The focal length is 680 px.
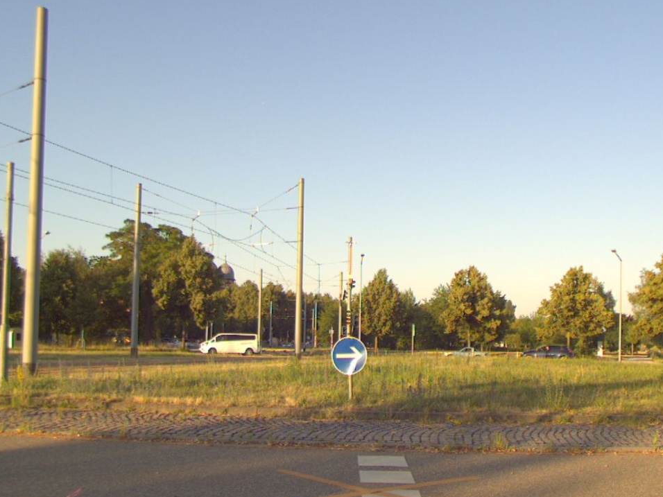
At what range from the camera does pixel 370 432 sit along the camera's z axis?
8.37 m

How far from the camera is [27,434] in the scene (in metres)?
8.22

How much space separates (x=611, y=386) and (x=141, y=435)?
9070mm

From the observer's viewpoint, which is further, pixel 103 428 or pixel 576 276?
pixel 576 276

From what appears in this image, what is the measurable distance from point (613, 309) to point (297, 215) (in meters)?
52.1

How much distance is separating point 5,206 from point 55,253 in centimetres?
6365

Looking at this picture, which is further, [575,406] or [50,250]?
[50,250]

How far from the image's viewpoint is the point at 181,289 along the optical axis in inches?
2724

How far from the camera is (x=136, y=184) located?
1419 inches

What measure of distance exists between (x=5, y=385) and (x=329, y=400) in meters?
5.78

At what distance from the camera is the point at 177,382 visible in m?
13.0

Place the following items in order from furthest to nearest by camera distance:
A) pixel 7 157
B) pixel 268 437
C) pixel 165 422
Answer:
pixel 7 157 → pixel 165 422 → pixel 268 437

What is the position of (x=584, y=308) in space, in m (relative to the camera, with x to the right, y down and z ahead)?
(24.47, 5.59, 65.37)

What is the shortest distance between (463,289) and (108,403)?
61.0 metres

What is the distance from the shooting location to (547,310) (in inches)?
2619

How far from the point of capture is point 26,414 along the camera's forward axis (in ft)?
30.2

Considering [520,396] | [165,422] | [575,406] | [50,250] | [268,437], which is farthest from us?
[50,250]

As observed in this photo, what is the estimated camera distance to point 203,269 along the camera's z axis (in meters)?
70.0

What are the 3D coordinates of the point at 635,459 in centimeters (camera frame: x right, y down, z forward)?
(332, 220, 720)

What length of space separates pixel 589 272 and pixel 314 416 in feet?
234

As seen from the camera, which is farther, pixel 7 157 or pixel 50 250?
pixel 50 250

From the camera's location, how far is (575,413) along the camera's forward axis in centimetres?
1005

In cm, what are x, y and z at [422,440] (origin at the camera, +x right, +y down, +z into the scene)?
(108, 219, 794)
